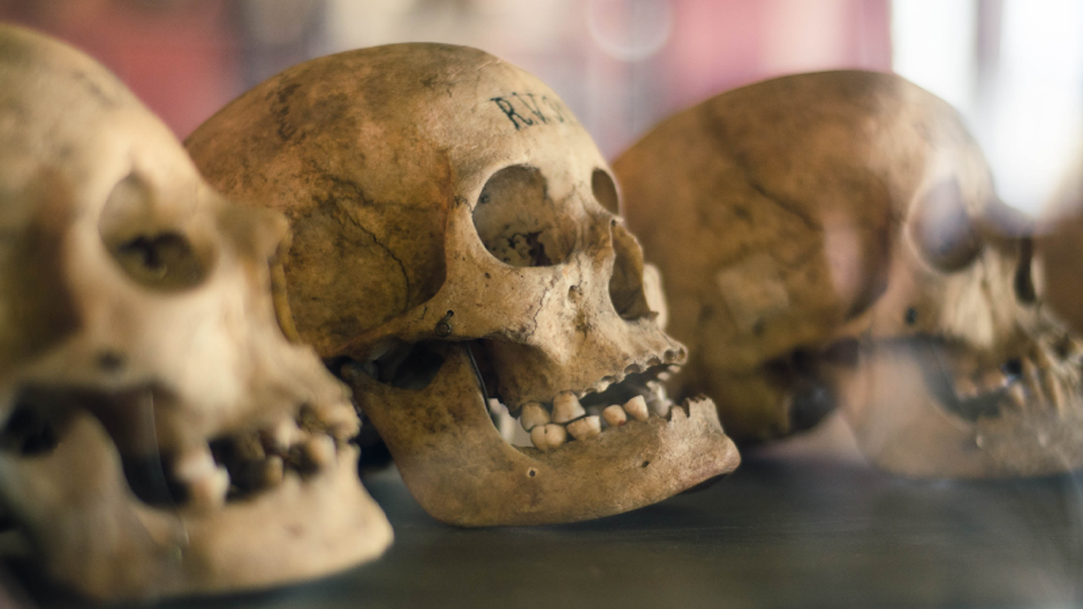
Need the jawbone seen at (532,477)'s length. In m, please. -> about 0.112 meters
